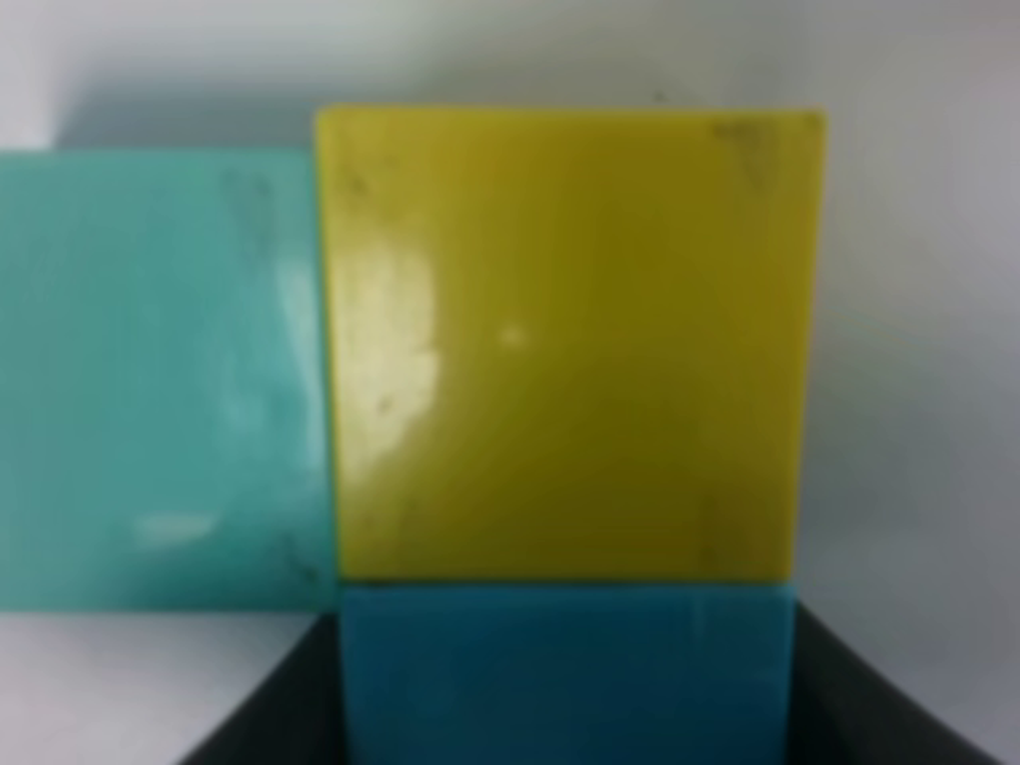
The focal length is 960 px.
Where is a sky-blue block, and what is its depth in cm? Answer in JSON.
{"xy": [566, 671], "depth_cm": 8.6}
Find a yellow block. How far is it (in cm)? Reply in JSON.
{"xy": [566, 341], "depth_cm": 7.9}
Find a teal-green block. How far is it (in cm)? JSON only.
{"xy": [161, 375], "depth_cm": 8.4}
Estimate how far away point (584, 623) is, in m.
0.084
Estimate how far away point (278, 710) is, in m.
0.085
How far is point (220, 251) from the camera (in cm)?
8.0
